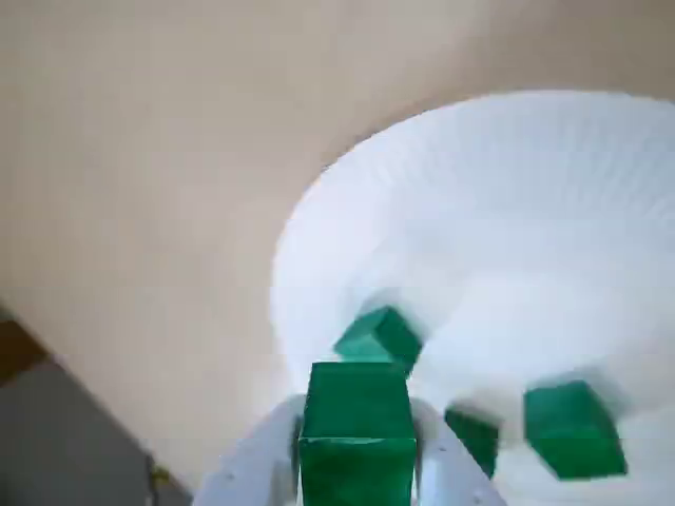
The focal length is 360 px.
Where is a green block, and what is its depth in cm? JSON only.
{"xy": [571, 429], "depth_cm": 11.5}
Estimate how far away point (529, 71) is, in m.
0.101
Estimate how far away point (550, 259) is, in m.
0.114
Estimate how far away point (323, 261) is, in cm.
14.7
